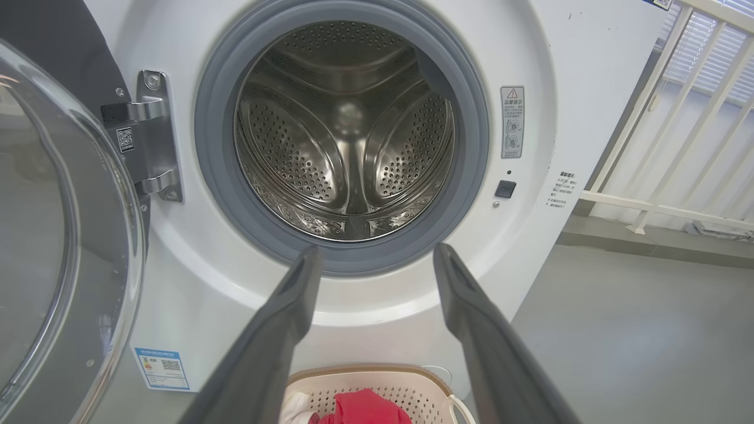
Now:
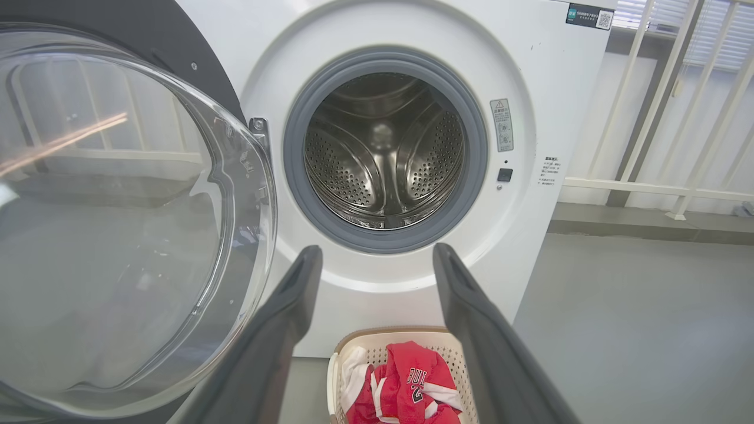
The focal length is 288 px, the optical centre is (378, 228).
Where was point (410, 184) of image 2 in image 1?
[379, 179]
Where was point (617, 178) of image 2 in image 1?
[587, 187]
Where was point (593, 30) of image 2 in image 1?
[650, 8]
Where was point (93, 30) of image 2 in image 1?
out of view
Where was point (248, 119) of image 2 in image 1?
[135, 72]
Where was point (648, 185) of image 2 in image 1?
[615, 197]
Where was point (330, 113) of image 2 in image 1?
[283, 80]
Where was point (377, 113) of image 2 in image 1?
[345, 89]
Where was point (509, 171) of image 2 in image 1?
[511, 184]
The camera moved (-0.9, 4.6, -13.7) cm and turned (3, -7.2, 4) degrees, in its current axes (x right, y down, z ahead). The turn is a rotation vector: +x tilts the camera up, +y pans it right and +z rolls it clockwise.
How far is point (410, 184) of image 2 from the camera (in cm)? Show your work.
Same point in image 1: (379, 179)
Lens distortion: small
Without the rotation = (379, 179) rotated by (-3, 7.2, -4) degrees = (412, 193)
Shift in y = 193 - 184 = 9 px, too small to triangulate
Estimated depth ~ 86.2 cm
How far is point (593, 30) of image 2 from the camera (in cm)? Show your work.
Same point in image 1: (650, 8)
Lens distortion: too large to triangulate
Estimated depth ~ 38.1 cm
